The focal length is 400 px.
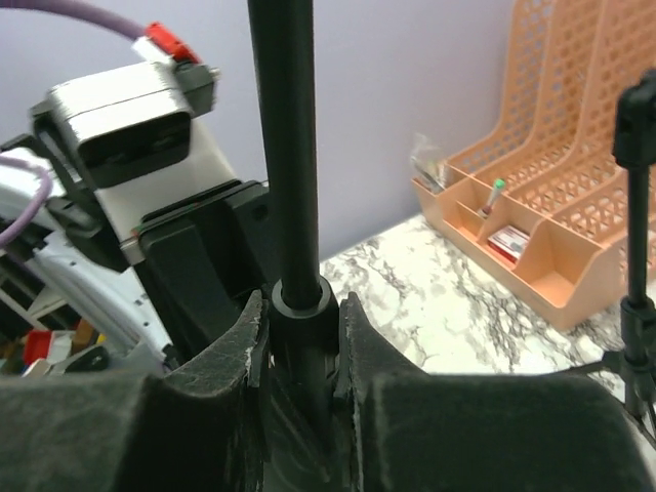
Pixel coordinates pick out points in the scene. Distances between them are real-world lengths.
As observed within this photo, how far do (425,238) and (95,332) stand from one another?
2055 mm

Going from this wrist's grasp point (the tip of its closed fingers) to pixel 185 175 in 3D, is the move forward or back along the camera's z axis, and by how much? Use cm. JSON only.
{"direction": "forward", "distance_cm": 2.7}

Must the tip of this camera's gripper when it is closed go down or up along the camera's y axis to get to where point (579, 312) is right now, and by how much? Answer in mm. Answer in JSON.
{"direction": "down", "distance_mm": 50}

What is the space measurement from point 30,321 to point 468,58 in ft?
8.298

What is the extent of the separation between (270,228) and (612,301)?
1.458 feet

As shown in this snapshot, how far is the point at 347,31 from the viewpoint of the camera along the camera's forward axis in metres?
0.619

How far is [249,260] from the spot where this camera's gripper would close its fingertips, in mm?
47

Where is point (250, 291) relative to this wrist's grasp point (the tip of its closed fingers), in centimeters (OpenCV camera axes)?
(-3.3, 0.1, 4.5)

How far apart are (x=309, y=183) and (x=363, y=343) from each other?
3.9cm

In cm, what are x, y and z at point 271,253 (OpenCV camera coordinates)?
(-2.7, 0.2, 17.9)

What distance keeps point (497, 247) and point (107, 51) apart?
60.5cm

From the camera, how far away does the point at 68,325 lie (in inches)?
90.18

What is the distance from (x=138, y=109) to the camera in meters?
0.135

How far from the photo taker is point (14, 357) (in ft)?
7.023

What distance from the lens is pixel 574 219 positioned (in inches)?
19.28

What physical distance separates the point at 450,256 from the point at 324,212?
256 millimetres

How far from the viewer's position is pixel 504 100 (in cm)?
65.3

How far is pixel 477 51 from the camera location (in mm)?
675

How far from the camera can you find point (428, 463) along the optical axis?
3.0cm

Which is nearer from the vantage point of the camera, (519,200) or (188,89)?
(188,89)

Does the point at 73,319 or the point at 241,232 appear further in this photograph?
the point at 73,319

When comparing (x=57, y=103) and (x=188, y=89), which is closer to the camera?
(x=57, y=103)

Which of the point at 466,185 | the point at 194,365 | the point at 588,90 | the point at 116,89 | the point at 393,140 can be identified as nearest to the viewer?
the point at 194,365

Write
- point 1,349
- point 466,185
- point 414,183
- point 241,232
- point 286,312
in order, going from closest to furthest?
point 286,312, point 241,232, point 466,185, point 414,183, point 1,349

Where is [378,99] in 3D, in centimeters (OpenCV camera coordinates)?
(8.1, -25.4, 68.2)

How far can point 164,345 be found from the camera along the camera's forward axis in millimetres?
464

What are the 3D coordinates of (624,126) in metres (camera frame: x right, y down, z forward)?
(0.148, -0.062, 0.200)
